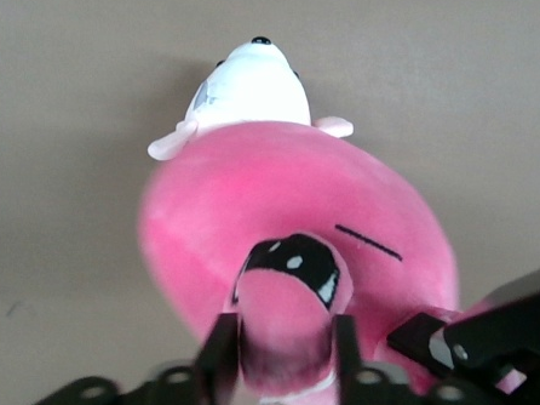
Prompt: In the wrist-mounted camera's frame, is an up or a down shift needed to point at the pink toy at (271, 223)?
Response: up

Prompt: With 50 mm more along my pointing direction, would I still be short of the pink toy at (271, 223)? (yes/no)
Response: No

Prompt: How far do I shift left or right to line up with the pink toy at (271, 223) (millimetres)? Number only. Use signs: + is right.
Response: -7

